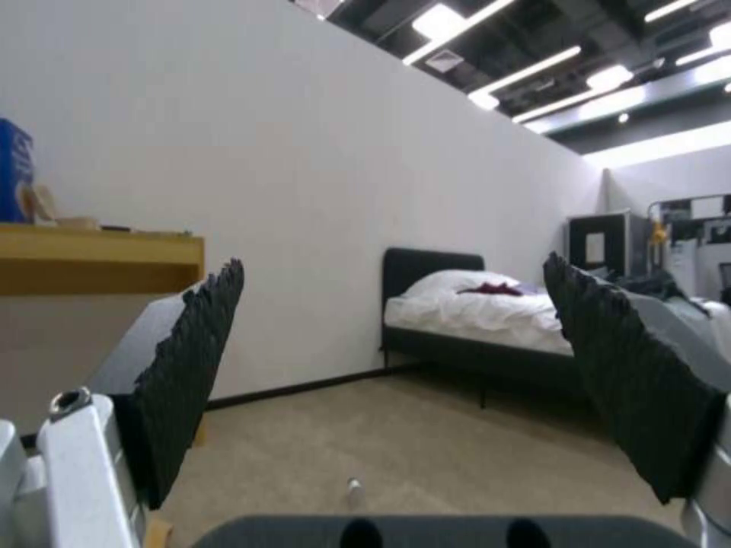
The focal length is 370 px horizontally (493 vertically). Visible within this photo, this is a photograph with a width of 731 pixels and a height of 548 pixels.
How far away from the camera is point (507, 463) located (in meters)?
1.710

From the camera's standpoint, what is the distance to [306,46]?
9.008 ft

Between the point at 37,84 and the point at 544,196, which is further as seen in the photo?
the point at 544,196

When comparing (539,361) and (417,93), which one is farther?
(417,93)

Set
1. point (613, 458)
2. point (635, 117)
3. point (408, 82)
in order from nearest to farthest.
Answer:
point (613, 458), point (408, 82), point (635, 117)

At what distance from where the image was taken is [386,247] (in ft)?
10.558

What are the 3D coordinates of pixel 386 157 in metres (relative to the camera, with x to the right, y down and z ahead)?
(0.170, -0.759, 3.219)

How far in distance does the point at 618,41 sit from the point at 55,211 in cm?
755.0

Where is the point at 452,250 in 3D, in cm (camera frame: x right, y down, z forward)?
(87.2, -18.2, 377.3)

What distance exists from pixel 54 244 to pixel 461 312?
2.234 metres

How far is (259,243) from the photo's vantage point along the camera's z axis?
251.4cm

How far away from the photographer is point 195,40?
7.447ft

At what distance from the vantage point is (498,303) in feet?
7.781

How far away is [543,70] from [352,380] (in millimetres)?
6183

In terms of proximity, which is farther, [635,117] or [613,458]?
[635,117]

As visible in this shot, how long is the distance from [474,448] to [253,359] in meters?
1.464

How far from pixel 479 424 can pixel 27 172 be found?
2403mm

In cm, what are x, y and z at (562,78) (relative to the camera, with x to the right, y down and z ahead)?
(374.4, -280.5, 707.6)

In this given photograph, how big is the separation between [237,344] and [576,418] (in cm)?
214.1

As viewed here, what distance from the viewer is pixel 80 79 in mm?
1917

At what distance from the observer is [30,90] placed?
1.800 m

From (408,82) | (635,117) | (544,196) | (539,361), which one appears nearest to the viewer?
(539,361)

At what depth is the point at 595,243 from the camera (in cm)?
492.1
